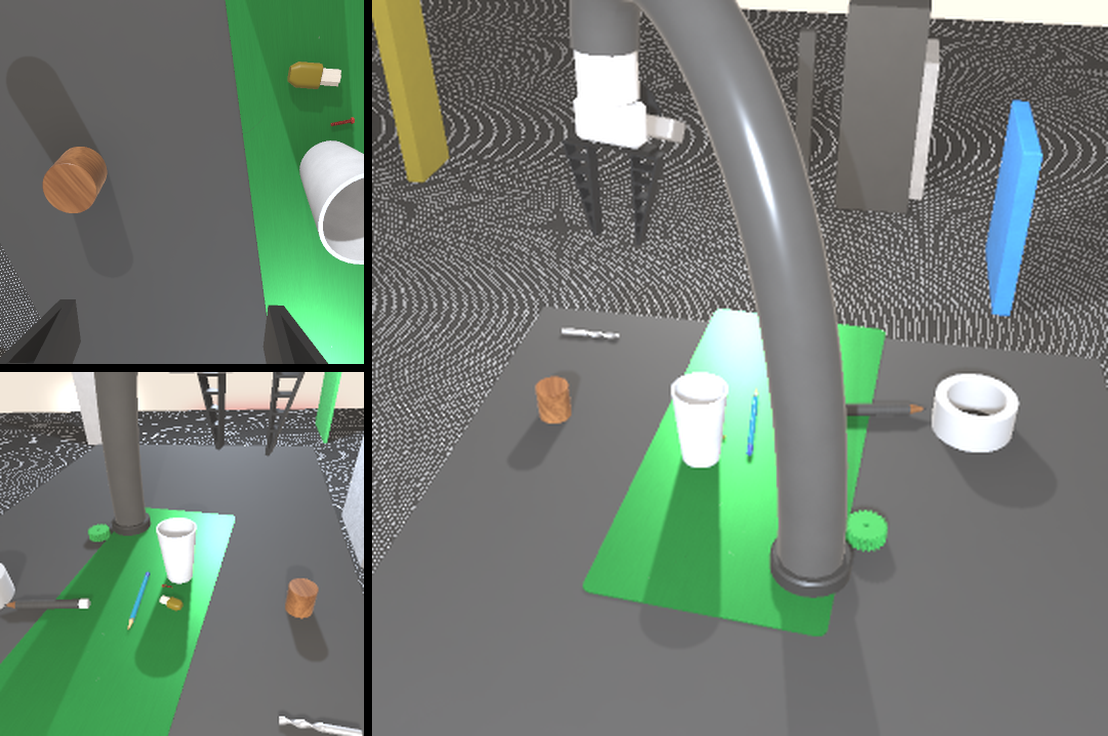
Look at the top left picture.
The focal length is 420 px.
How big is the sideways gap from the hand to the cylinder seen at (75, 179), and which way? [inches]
left by 3.5 inches
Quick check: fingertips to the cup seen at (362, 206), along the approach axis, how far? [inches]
approximately 8.6 inches
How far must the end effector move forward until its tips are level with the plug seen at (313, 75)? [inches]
approximately 9.7 inches
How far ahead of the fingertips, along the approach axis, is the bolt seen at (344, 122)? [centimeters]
approximately 25.7 centimeters
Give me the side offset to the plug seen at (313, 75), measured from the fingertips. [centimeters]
right by 9.3 centimeters
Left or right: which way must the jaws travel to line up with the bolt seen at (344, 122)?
right
